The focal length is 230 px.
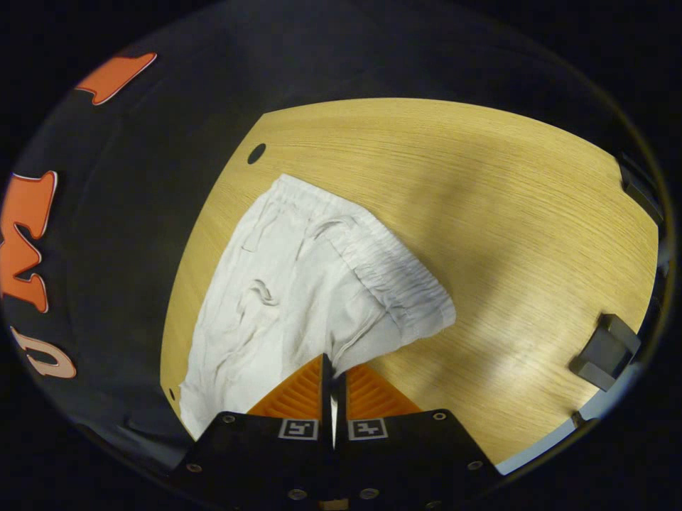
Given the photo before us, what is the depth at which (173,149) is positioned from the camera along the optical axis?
1.035ft

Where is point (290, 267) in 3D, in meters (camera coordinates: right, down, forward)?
(-0.053, 0.014, 0.238)

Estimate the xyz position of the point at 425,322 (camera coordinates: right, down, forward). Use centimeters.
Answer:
(5.9, 5.2, 14.4)

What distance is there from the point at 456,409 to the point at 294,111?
548 millimetres

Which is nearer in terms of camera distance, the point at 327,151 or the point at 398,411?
the point at 398,411

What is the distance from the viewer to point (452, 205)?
167mm

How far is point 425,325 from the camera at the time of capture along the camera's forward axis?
144 millimetres

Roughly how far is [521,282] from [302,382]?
0.16 meters

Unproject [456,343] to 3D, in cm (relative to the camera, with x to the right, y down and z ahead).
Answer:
(8.5, 7.2, 14.0)

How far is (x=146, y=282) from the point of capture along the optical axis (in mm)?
397

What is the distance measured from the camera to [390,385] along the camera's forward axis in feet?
0.32

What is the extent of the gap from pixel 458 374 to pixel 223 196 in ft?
1.61

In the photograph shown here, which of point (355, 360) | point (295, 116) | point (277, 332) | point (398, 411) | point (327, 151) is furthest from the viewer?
point (295, 116)

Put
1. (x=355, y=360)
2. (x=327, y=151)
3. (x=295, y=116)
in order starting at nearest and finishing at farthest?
(x=355, y=360)
(x=327, y=151)
(x=295, y=116)

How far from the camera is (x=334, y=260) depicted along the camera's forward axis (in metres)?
0.20

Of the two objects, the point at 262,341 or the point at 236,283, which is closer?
the point at 262,341

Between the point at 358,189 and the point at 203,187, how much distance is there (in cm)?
41.3

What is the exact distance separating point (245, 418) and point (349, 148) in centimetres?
29.0

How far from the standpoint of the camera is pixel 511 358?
0.11m

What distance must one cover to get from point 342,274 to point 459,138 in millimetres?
189

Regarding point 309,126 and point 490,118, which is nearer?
point 490,118

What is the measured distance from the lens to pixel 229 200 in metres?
0.39

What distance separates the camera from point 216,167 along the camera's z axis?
0.43 metres
